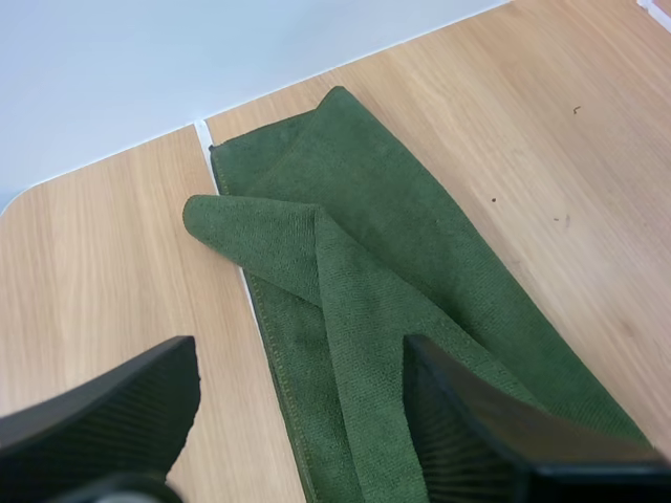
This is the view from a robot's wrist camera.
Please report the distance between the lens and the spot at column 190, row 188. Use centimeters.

Around 37.5 cm.

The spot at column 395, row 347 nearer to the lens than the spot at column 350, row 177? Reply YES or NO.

YES.

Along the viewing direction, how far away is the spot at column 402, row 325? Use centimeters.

Around 28.9 cm.

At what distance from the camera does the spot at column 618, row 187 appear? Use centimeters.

Around 32.2 cm.

